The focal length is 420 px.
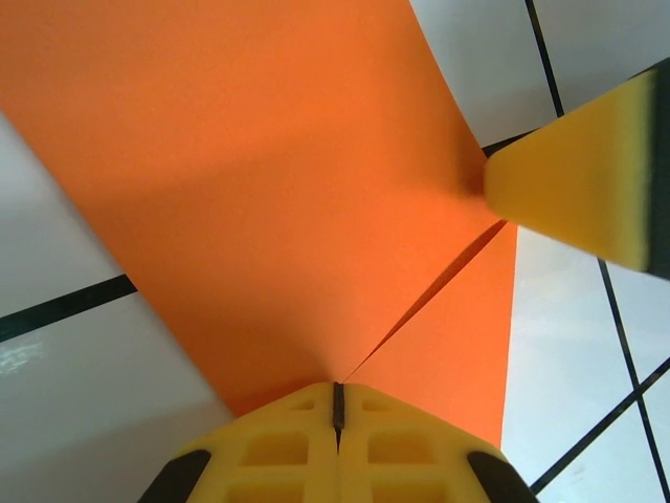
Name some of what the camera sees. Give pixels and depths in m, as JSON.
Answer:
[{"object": "paper", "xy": [293, 189], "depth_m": 0.096}]

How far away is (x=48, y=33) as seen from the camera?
76mm

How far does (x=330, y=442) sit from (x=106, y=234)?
2.21 inches

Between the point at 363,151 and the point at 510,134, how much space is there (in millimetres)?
54

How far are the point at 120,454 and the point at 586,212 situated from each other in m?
0.10

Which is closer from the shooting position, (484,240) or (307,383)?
(307,383)

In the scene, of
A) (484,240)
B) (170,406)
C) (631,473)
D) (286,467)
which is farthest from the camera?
(631,473)

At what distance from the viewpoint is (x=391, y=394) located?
105 mm

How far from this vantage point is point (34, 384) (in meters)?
0.07

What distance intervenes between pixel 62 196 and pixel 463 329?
3.96 inches

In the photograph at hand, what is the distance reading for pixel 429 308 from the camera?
0.11 m

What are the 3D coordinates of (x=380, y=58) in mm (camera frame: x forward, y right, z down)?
(108, 12, -51)

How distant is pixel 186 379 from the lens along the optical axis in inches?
3.32

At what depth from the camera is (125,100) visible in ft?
0.27

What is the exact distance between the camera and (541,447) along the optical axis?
5.04 inches

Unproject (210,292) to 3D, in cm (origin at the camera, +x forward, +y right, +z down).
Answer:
(8.7, -2.6, 0.8)

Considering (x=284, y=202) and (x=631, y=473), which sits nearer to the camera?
(x=284, y=202)

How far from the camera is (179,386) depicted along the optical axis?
0.08 metres
